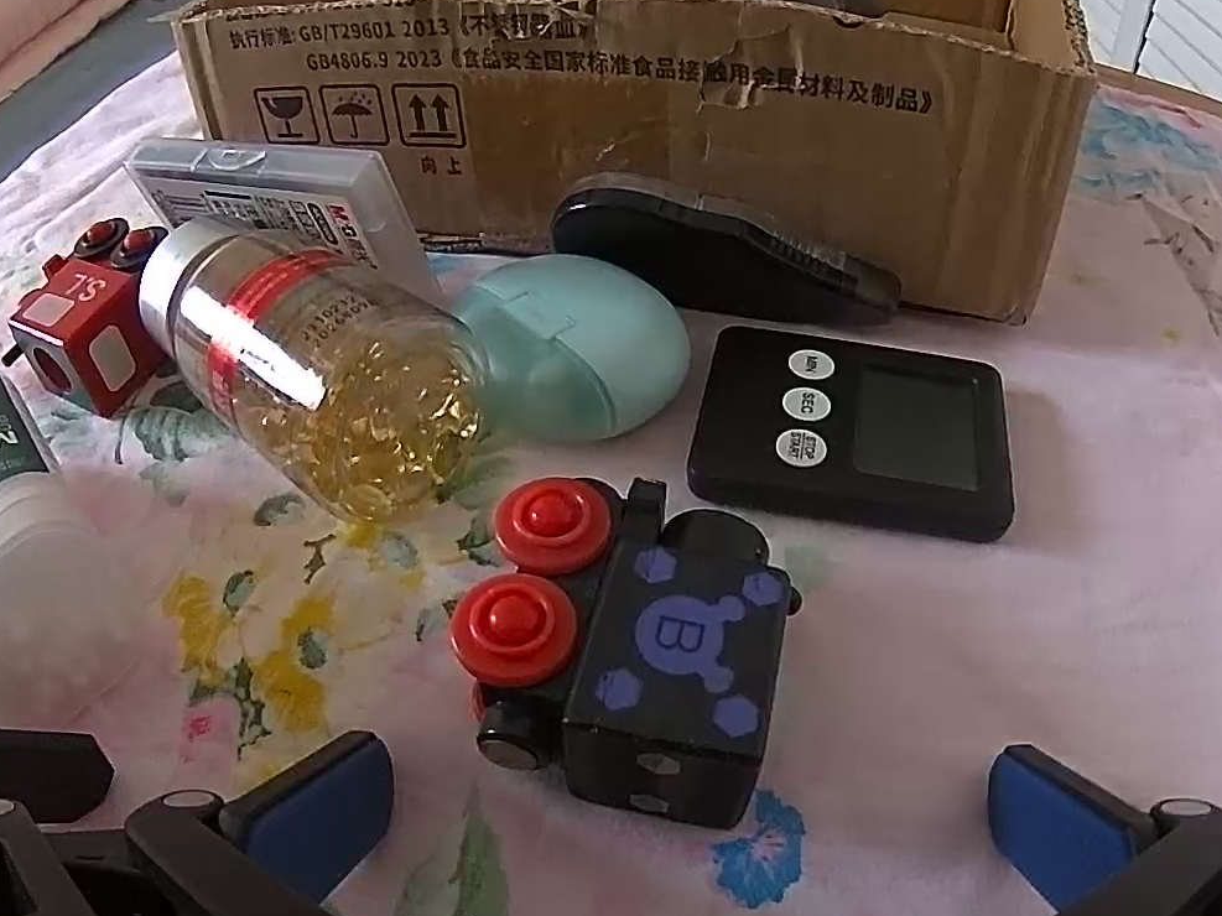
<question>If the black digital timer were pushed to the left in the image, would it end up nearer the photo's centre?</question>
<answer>yes</answer>
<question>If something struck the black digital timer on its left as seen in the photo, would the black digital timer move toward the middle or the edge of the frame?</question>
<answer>the edge</answer>
